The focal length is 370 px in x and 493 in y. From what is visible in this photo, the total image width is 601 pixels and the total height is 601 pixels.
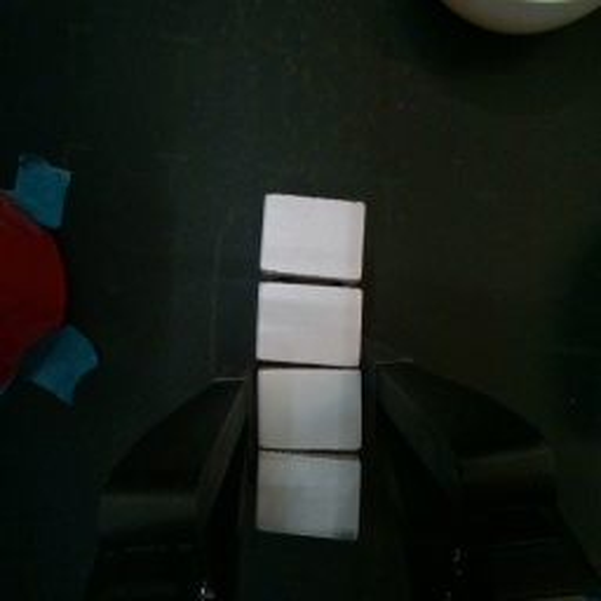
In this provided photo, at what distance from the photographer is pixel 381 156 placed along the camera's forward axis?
166 millimetres

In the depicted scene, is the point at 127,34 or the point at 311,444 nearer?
the point at 311,444

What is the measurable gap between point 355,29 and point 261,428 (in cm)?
14.1

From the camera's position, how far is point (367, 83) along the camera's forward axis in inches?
6.60

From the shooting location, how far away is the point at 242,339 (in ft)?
0.532

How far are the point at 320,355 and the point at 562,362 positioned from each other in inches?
4.61

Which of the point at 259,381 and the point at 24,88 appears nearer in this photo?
the point at 259,381

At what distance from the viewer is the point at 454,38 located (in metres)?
0.169

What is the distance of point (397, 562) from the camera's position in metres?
0.160

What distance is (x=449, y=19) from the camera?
169 millimetres

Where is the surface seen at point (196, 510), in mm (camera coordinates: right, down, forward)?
(-19, 30, 70)

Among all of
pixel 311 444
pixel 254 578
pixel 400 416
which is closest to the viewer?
pixel 400 416

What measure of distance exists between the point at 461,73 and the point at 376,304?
3.54 inches

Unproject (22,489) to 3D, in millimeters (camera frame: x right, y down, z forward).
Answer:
(-120, 62, 160)

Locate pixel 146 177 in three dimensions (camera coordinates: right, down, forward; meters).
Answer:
(-0.067, -0.043, 0.165)

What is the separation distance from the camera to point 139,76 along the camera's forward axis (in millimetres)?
167

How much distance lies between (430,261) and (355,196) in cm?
4.1

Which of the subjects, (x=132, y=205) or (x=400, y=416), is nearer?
(x=400, y=416)

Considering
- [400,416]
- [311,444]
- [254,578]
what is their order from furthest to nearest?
[254,578]
[311,444]
[400,416]

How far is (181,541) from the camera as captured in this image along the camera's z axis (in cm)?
7.0

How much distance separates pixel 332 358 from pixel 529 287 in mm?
102

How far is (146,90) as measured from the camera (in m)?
0.167

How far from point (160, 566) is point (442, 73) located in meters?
0.180
